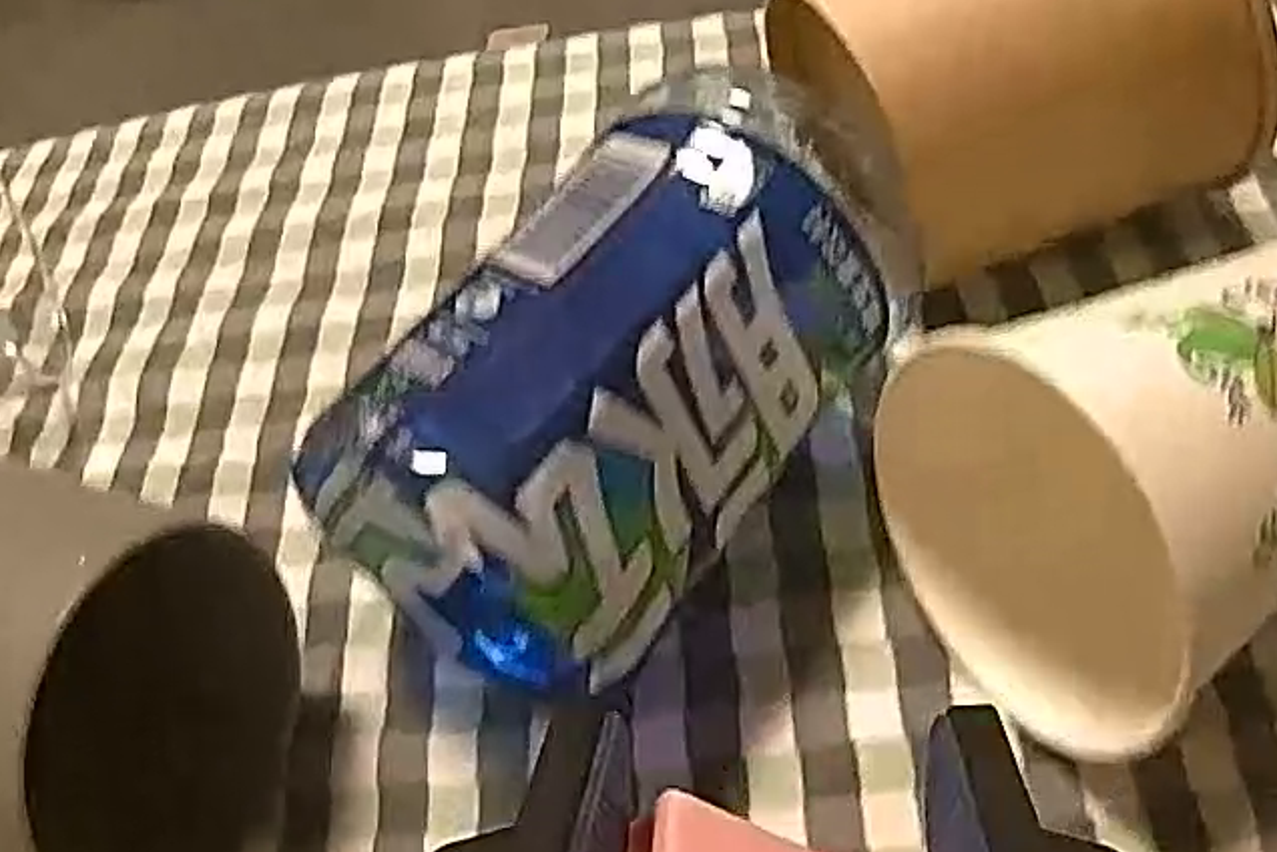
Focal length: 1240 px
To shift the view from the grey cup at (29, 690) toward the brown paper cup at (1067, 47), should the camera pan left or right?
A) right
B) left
A)

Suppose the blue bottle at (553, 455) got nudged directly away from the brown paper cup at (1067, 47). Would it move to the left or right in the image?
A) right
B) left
B)

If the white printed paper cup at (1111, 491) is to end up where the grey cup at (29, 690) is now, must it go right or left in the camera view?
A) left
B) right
A)

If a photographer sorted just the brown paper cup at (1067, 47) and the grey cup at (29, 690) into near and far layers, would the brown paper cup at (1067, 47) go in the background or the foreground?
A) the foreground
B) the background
B)

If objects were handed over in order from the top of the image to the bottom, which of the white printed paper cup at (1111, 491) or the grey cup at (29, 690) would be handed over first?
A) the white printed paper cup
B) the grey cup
A)

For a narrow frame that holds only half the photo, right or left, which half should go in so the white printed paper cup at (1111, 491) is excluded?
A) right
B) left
B)

